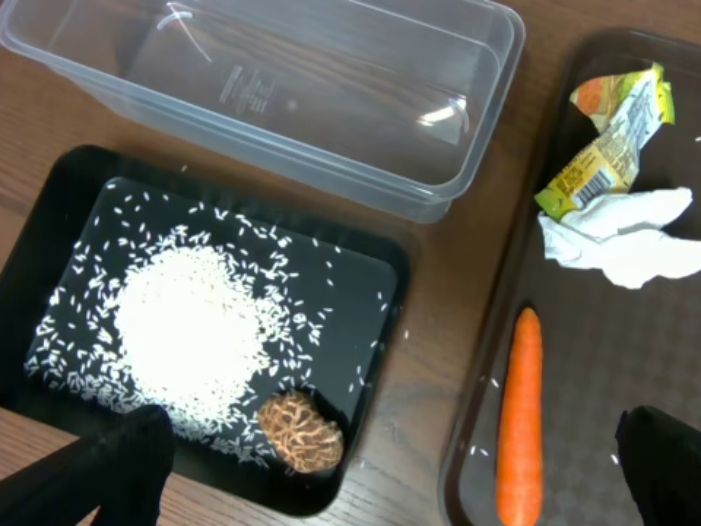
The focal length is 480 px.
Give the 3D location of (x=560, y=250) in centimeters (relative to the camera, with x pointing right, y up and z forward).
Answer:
(15.0, 0.9, 32.6)

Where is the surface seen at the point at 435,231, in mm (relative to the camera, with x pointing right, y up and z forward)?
(66, 24, 359)

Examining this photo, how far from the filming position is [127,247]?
1.270 ft

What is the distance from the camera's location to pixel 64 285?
38.7cm

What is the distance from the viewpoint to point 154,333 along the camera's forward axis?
37.0cm

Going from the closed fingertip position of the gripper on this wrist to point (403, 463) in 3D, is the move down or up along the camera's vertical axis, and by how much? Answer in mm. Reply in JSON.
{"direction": "down", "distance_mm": 107}

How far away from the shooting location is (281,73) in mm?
402

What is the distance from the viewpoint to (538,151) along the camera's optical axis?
0.36m

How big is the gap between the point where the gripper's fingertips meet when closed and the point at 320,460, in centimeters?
24.3

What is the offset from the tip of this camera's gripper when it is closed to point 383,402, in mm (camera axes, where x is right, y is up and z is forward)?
(15, -66, 244)

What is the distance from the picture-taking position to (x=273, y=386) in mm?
349

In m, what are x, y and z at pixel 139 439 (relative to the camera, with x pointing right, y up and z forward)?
(-0.037, -0.031, 0.088)

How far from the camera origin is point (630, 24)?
0.37 meters

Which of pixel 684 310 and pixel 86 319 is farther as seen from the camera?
pixel 86 319

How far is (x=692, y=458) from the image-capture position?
0.227 feet

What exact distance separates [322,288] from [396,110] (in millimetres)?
154

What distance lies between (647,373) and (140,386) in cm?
36.8

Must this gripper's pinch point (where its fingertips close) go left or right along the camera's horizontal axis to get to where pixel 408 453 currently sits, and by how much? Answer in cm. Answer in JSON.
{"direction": "right", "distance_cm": 3.2}

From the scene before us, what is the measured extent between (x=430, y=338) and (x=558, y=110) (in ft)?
0.68

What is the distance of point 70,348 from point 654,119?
0.47m

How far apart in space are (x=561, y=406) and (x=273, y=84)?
337mm

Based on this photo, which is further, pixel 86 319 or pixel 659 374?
pixel 86 319

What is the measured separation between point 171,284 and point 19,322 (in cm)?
11.1

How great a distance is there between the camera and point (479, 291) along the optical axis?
34.5cm

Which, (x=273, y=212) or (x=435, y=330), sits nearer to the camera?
(x=435, y=330)
